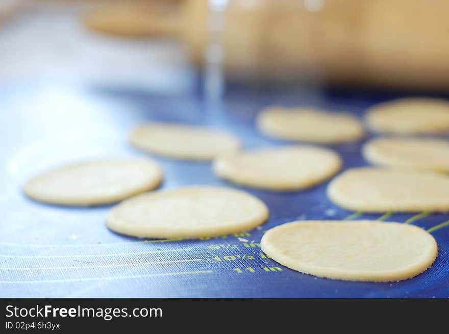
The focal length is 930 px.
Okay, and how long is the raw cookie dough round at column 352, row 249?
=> 6.3 cm
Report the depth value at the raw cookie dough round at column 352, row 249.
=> 33.5 cm
